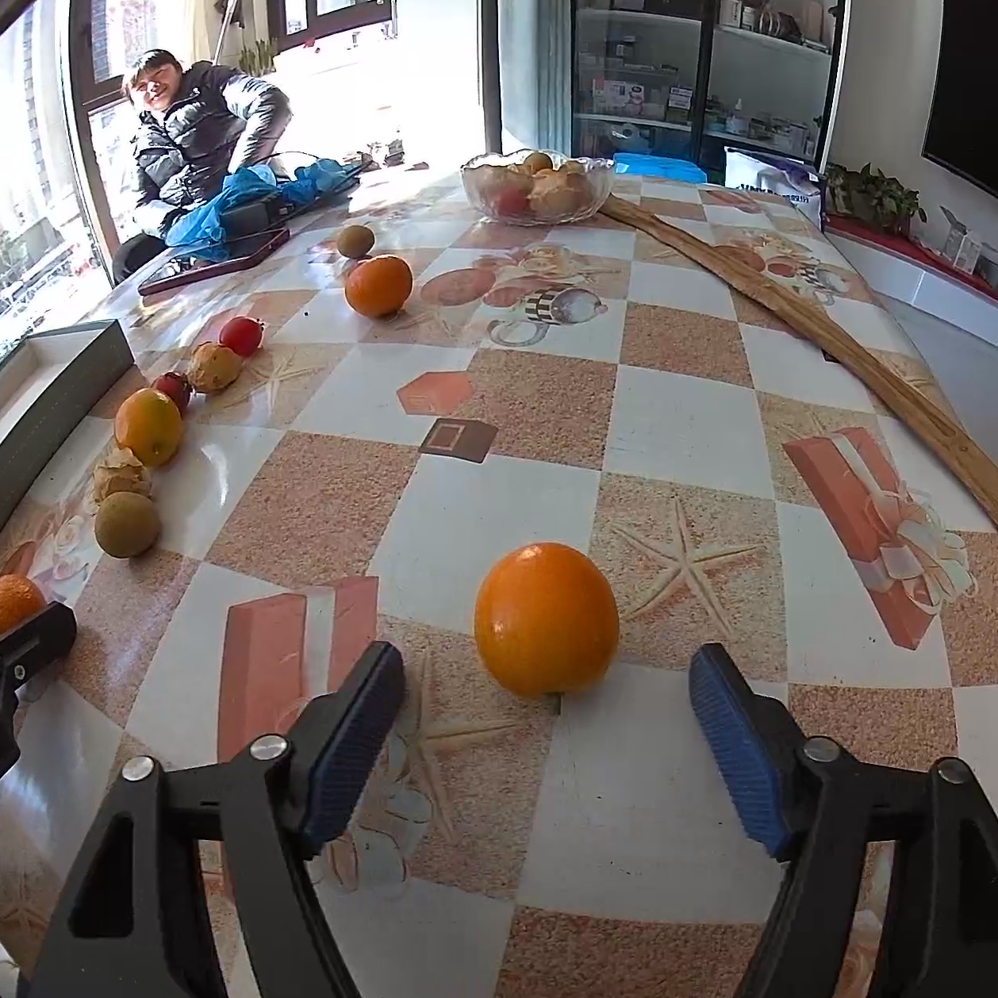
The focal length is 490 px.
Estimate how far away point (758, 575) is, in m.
0.138
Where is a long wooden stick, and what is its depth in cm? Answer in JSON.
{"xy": [939, 433], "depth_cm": 16.4}
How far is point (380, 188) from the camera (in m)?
0.438
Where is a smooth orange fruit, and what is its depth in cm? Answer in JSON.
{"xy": [547, 626], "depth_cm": 9.9}
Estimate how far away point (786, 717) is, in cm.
8.2
